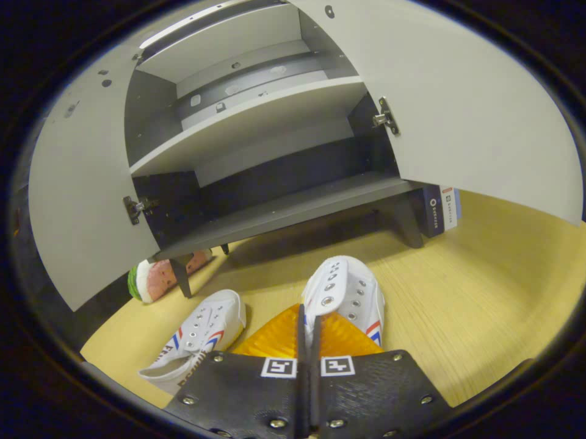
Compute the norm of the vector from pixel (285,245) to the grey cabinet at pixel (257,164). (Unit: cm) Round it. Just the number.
25

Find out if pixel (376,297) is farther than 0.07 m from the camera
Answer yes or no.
yes

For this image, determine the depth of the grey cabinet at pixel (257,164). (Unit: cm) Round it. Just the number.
50

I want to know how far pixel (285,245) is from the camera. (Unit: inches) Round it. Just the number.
19

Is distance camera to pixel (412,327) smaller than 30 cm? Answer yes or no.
yes

